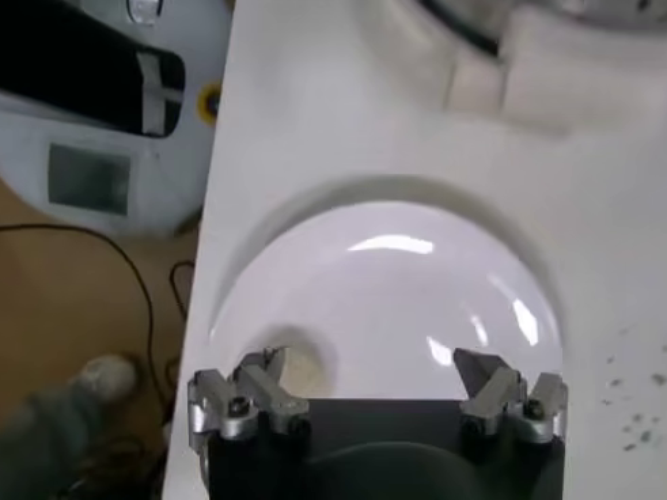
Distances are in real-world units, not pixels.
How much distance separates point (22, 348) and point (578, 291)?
1.346 meters

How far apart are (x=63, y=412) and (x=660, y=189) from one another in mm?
1199

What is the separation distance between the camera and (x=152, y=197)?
3.022 feet

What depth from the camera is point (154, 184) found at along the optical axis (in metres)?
0.914

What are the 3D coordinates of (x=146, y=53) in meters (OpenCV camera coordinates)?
(-0.354, -0.370, 0.850)

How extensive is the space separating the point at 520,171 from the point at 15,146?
0.969 metres

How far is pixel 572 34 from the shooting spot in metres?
0.195

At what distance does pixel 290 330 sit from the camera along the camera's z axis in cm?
39.4

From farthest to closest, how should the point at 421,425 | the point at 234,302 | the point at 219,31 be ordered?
1. the point at 219,31
2. the point at 234,302
3. the point at 421,425

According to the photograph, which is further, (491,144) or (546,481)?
(491,144)

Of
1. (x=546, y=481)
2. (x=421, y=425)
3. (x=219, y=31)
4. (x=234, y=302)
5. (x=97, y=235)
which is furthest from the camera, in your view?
(x=97, y=235)

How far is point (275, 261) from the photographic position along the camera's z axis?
37.6cm

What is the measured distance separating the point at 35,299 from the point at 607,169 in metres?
1.324

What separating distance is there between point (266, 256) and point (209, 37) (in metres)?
0.688

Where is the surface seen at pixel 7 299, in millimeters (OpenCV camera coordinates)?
(-859, 131, 1196)

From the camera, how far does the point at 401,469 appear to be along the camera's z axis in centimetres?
12.5

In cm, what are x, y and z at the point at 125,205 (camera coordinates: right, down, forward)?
(-42.5, -9.0, 92.5)

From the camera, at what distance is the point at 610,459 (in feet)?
1.325

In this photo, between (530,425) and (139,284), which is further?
(139,284)

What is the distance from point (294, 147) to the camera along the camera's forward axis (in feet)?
1.305

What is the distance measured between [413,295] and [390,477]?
0.278 metres

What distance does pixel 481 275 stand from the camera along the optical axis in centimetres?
38.2

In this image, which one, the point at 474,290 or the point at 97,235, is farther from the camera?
the point at 97,235
